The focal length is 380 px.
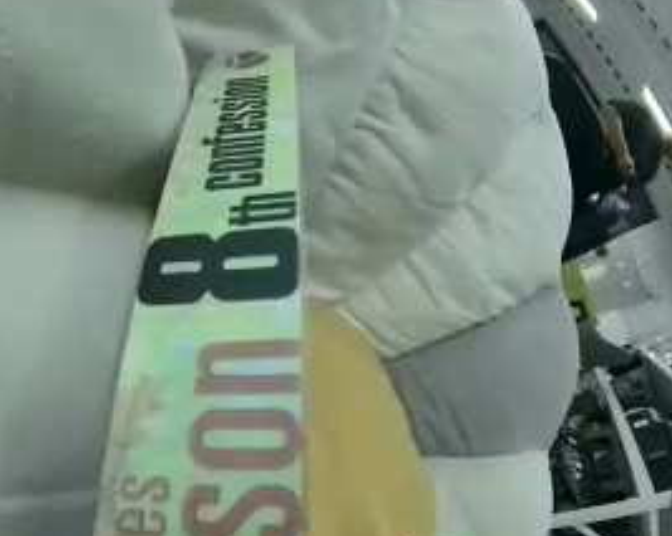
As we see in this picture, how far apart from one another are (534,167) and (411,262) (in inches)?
8.70

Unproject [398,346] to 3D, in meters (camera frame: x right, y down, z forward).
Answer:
(0.089, 0.106, 0.525)

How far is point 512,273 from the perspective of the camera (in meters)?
0.531

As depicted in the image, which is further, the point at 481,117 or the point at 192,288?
the point at 481,117

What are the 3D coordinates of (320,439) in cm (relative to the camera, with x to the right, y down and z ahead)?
(-1.1, 15.5, 32.3)

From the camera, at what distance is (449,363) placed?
1.803 ft

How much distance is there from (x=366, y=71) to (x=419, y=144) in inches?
4.34

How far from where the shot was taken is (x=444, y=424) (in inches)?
20.80

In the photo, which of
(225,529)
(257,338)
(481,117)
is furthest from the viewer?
(481,117)

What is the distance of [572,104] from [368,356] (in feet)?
4.257

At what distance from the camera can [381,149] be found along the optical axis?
35.4cm

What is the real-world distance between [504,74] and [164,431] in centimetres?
45.4

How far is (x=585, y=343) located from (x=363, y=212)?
2.529m

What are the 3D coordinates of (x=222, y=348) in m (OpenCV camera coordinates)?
(-0.022, 0.015, 0.070)

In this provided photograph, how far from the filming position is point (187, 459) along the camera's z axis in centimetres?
5.5

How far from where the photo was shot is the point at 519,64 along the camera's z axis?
1.315 feet

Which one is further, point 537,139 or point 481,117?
point 537,139

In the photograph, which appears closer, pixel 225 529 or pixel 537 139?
pixel 225 529

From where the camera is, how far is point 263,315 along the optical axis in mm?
75

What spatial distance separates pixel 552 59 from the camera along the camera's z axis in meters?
1.253

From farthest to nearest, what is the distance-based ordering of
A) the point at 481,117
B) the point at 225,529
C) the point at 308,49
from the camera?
the point at 481,117
the point at 308,49
the point at 225,529

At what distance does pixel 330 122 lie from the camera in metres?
0.276
